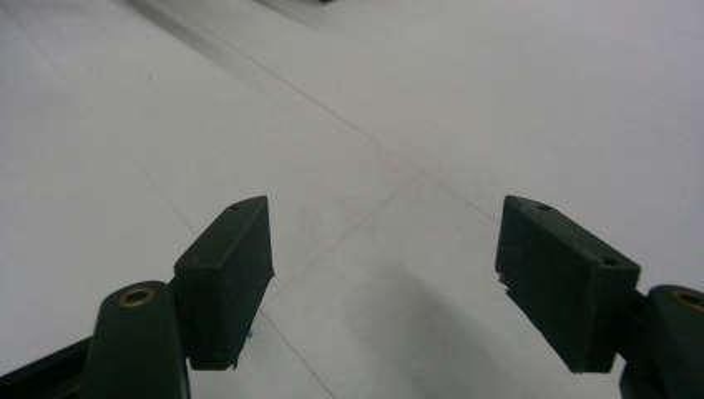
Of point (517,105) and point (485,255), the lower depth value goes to point (485,255).
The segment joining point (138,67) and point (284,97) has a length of 4.1 in.
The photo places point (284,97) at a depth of 8.1 in.
